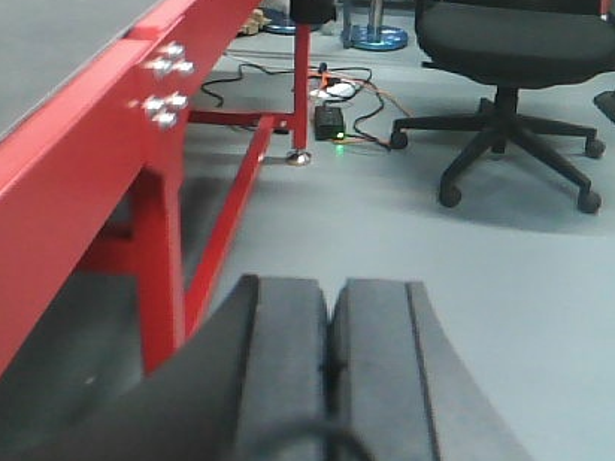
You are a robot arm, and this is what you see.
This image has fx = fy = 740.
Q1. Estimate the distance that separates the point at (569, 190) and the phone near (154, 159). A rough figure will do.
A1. not found

Q2. How far is the red worktop near (35, 42) from me, looking through this camera? A rough figure will do.
A2. 2 ft

